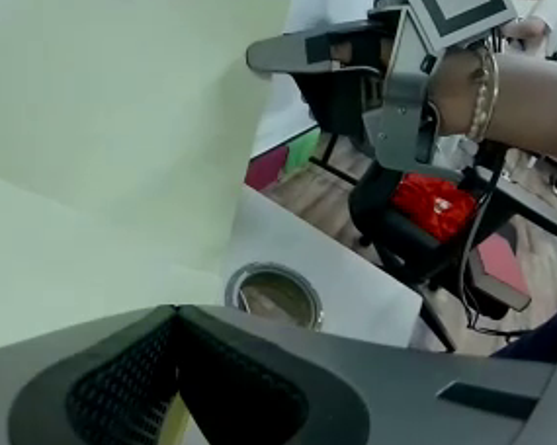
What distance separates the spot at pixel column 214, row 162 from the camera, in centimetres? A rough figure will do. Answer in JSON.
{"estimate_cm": 21}
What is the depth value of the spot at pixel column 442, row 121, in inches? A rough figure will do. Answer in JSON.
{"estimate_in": 8}
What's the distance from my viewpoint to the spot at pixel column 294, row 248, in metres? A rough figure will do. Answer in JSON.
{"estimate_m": 0.25}
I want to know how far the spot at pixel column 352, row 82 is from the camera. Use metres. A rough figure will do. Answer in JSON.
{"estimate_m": 0.22}
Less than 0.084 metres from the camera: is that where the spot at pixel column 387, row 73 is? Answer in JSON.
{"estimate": false}
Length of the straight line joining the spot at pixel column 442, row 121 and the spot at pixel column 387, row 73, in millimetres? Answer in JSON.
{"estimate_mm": 63}
